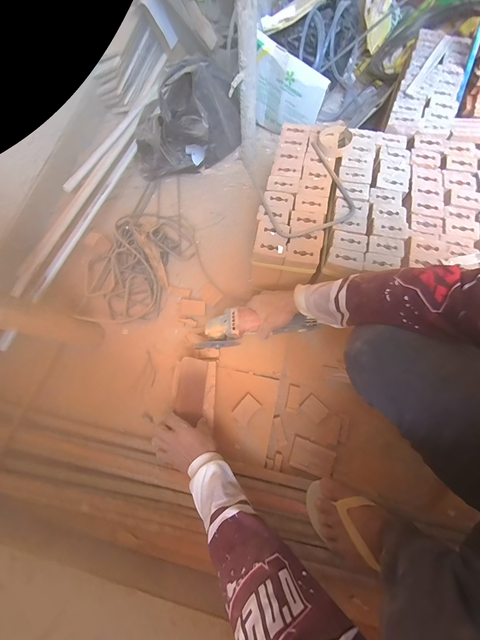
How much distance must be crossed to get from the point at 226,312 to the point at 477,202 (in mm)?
547

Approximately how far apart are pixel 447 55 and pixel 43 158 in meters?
1.10

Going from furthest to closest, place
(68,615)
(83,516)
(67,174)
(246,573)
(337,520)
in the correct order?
(67,174)
(83,516)
(337,520)
(68,615)
(246,573)

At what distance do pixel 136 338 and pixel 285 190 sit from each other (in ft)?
1.68

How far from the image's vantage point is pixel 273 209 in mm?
505

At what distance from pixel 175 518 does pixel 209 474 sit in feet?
0.65

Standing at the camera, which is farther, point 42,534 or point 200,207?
point 200,207

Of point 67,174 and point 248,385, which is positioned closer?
point 248,385

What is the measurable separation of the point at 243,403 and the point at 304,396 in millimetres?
151

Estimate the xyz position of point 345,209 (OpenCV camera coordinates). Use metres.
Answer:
(0.210, -0.221, 0.502)

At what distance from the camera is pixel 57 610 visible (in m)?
0.36

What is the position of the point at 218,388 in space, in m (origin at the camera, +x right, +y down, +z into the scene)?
(-0.054, 0.173, 0.635)

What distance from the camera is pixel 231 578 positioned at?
30.2 cm

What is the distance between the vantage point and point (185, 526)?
51.0cm

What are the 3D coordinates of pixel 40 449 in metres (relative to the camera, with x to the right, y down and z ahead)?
(-0.452, 0.294, 0.570)

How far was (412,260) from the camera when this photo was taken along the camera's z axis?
1.536ft

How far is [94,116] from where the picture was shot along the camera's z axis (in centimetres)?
84.8

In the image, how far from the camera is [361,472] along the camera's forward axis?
1.870 ft

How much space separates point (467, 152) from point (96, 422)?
40.70 inches

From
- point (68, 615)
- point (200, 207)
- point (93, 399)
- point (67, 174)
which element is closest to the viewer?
point (68, 615)

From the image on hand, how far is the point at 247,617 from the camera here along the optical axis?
26.9 centimetres

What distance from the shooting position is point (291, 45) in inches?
28.30
